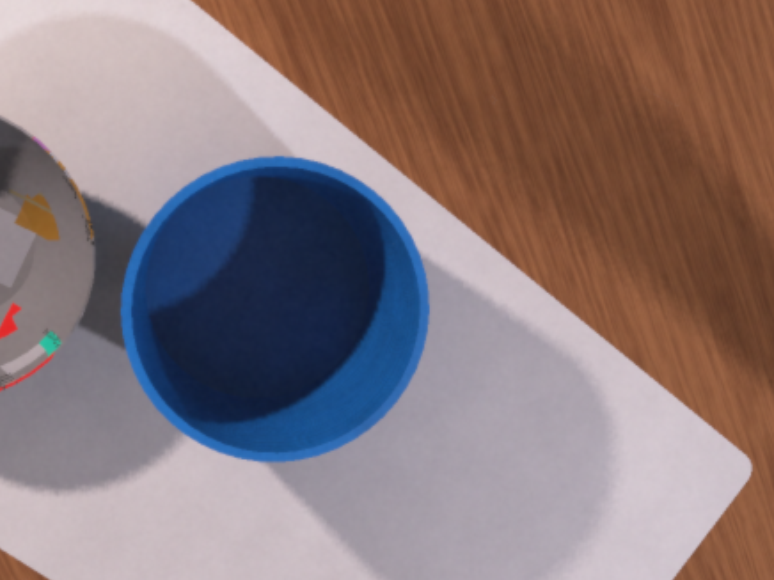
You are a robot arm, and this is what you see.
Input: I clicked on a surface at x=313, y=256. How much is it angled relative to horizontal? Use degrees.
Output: 0°
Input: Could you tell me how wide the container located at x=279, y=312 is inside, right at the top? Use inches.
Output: 4.3 inches
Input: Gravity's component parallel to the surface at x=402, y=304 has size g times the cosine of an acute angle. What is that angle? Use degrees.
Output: 2°
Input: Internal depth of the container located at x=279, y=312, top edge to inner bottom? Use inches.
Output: 3.4 inches
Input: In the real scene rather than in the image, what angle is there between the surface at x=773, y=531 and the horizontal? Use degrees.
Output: 0°
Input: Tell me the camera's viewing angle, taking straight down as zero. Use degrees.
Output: 13°
